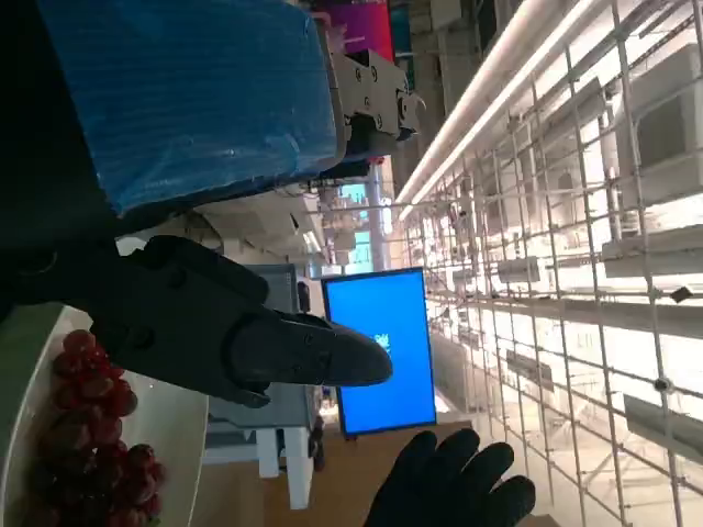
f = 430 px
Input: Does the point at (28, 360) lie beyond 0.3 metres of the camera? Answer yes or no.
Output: No
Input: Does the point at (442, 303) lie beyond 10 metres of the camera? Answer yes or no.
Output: No
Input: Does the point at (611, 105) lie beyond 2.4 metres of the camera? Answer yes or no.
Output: Yes
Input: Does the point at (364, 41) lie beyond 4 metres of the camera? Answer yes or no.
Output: No
